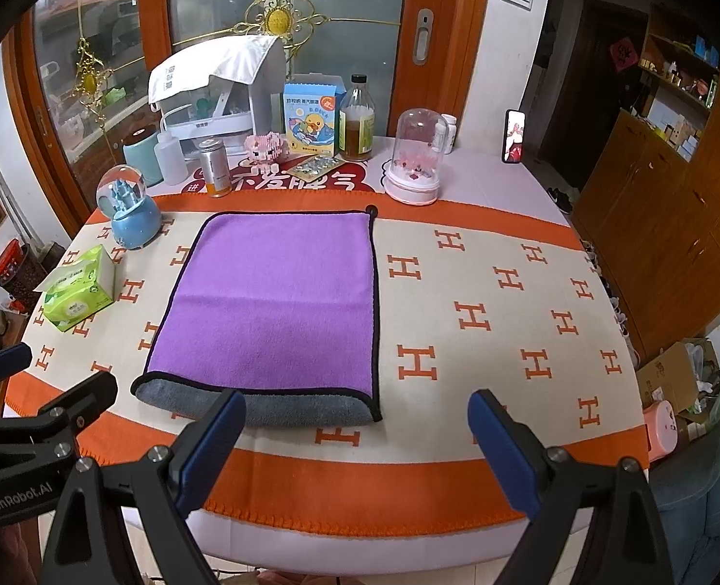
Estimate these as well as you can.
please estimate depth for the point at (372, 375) 32.4 centimeters
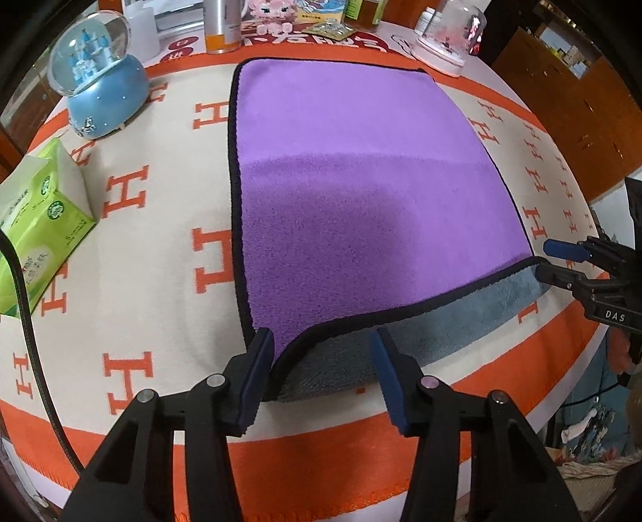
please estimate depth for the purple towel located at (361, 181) 17.7 centimeters
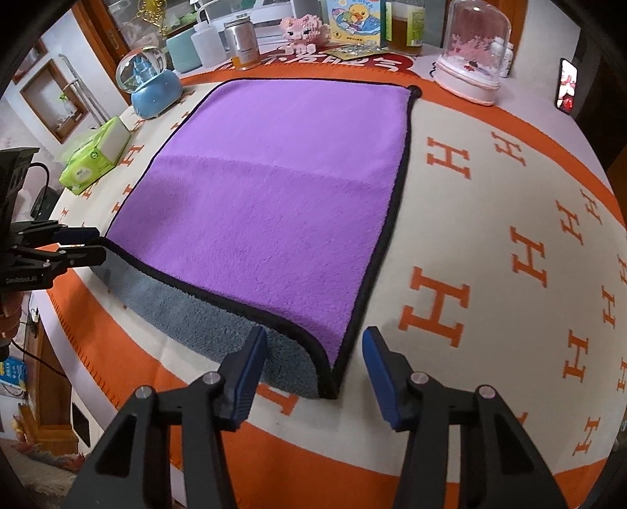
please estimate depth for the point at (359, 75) 26.0 centimeters
